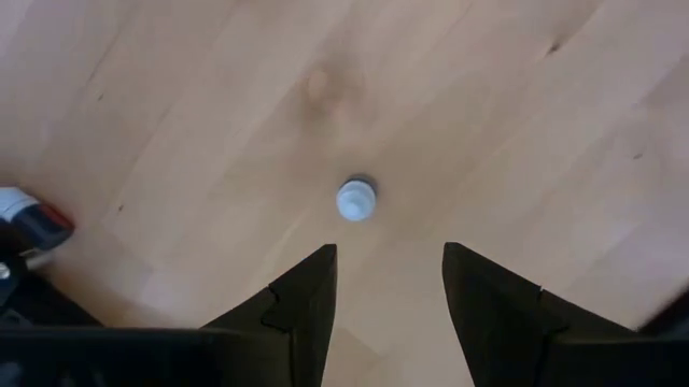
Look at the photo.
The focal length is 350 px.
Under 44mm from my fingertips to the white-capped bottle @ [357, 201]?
no
